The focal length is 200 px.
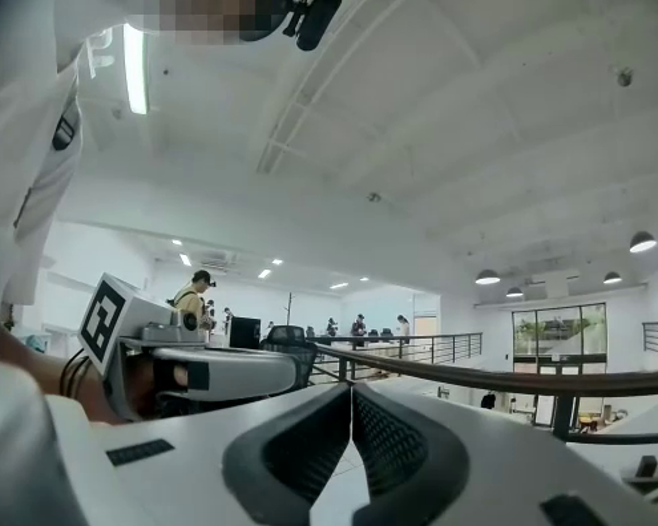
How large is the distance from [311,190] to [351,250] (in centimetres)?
125.5

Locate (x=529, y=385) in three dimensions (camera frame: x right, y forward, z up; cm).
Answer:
(71.2, 42.0, -42.7)

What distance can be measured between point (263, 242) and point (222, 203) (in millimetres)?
807

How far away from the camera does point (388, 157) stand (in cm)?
272.8

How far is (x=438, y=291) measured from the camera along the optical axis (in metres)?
4.671

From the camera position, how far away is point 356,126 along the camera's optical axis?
2340 millimetres

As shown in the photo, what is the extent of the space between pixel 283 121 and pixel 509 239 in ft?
18.165

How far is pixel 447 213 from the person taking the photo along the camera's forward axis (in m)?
3.815

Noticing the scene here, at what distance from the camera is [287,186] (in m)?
3.178

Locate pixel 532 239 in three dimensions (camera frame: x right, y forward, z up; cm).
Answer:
(496.0, 349.7, 74.2)

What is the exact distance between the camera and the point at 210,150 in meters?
2.664

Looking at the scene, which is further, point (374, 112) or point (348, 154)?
point (348, 154)

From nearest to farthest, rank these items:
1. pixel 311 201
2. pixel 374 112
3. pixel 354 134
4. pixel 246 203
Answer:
pixel 374 112, pixel 354 134, pixel 246 203, pixel 311 201

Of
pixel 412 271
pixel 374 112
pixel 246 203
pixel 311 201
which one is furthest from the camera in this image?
pixel 412 271

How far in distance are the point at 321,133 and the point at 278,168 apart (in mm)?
942

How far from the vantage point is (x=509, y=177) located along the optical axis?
8.052ft

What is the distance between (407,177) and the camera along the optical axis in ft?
10.208

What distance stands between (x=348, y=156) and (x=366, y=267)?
1.977m

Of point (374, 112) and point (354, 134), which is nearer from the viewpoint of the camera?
point (374, 112)

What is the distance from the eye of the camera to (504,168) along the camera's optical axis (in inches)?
92.03

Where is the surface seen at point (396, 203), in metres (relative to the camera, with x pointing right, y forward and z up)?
(1.292, 3.705, 1.175)

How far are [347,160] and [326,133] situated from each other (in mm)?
565

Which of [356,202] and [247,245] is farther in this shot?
[356,202]
